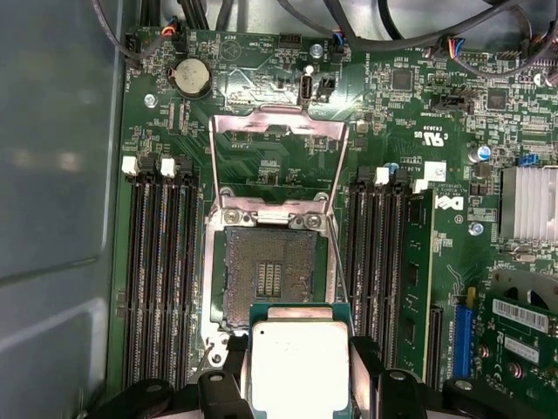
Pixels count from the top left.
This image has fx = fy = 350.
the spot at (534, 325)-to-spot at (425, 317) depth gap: 0.02 m.
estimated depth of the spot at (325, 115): 0.20 m.
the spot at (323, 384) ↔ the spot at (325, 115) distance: 0.14 m.
